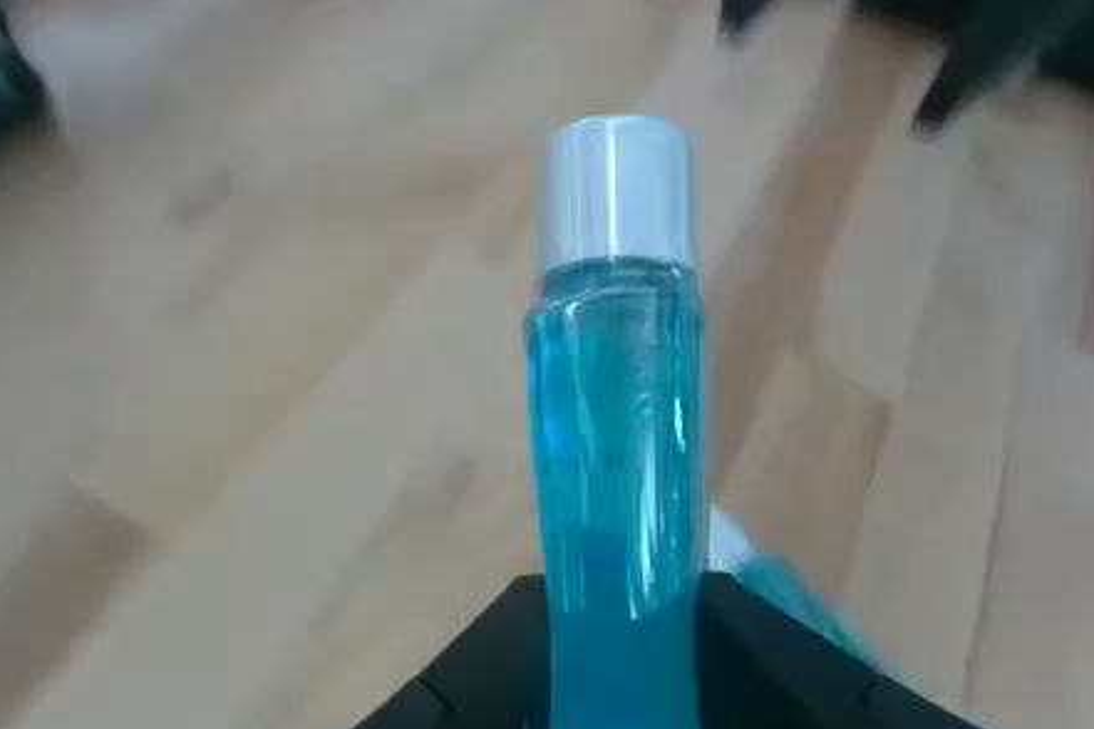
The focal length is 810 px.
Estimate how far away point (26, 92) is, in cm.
28.2
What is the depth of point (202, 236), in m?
0.28
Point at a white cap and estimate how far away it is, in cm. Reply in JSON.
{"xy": [613, 197], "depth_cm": 10.7}
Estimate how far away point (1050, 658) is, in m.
0.25
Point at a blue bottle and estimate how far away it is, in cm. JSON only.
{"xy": [613, 348], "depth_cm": 10.2}
